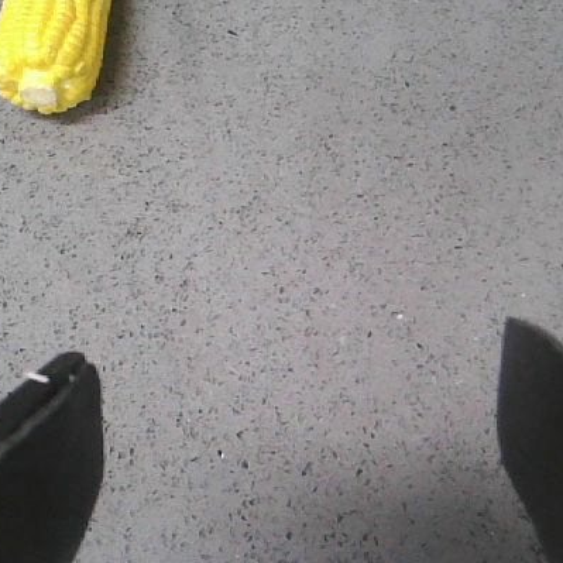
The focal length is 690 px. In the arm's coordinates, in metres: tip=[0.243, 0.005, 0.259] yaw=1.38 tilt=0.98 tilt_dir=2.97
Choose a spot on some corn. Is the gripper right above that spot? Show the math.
Corn: at (45, 54)
Going straight down, the gripper lands at: (321, 559)
Gap right in the image ≈ -0.117 m
Gap up in the image ≈ 0.197 m
Image right, in the arm's axes = (cos(yaw), sin(yaw)) = (cos(1.38), sin(1.38)) = (0.190, 0.982)
Image up, in the arm's axes = (-sin(yaw), cos(yaw)) = (-0.982, 0.190)
Move = gap right * image right + gap up * image up = -0.117 * (0.190, 0.982) + 0.197 * (-0.982, 0.190) = (-0.216, -0.077) m
New position = tip + move = (0.243, 0.005) + (-0.216, -0.077) = (0.027, -0.072) m
Distance to move = sqrt((-0.216)^2 + (-0.077)^2) = 0.229 m
Lined up (within 0.02 m)? 0.229 >= 0.02, so no
